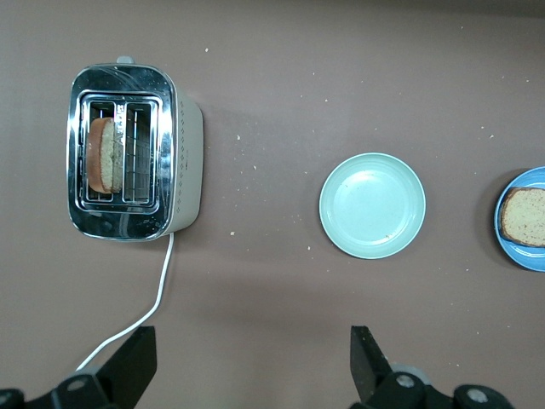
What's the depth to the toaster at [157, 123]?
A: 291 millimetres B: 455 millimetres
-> B
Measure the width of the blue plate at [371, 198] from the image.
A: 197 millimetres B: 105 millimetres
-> A
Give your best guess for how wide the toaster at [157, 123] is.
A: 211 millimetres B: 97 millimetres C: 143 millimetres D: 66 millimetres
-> A
